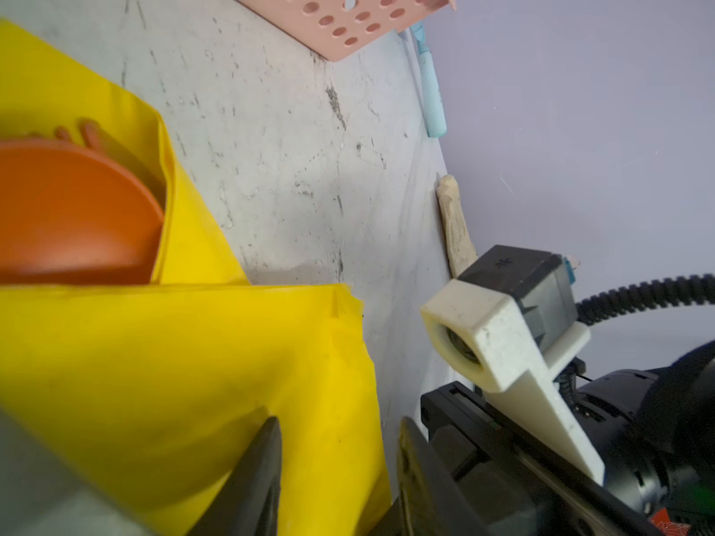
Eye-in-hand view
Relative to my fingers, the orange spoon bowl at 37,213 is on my left.
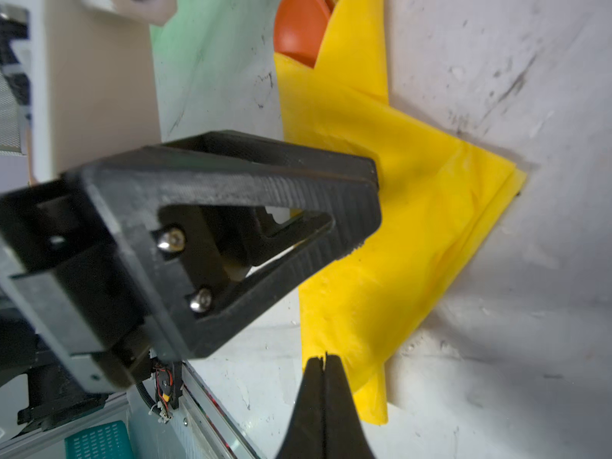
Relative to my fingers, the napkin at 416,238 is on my right.
